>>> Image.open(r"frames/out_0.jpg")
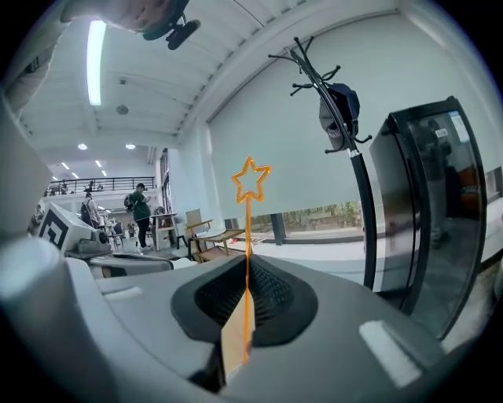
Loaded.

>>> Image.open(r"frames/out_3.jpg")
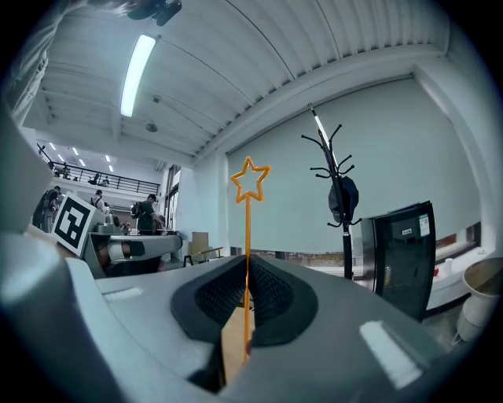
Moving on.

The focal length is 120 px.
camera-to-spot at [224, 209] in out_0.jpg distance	5.6 feet
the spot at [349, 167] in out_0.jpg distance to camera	2.3 feet
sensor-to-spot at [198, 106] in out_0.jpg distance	5.3 feet
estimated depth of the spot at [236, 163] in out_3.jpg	6.7 feet
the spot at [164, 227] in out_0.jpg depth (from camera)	7.2 feet
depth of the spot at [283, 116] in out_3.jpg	5.0 feet
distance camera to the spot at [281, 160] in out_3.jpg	4.9 feet
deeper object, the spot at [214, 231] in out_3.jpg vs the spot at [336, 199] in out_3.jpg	the spot at [214, 231] in out_3.jpg
